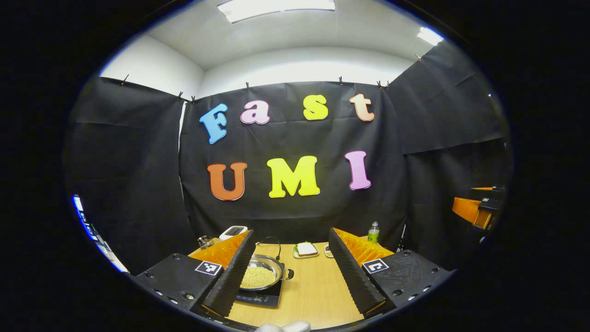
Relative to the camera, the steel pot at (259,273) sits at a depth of 48 centimetres.
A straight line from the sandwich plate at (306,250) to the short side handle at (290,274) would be 22 centimetres long.
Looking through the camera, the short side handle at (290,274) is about 50 centimetres away.
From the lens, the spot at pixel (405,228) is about 77 centimetres away.
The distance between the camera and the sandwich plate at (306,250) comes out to 71 centimetres.
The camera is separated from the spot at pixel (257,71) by 141 centimetres.
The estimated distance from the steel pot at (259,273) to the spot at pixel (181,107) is 143 centimetres.
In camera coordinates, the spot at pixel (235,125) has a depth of 101 centimetres.
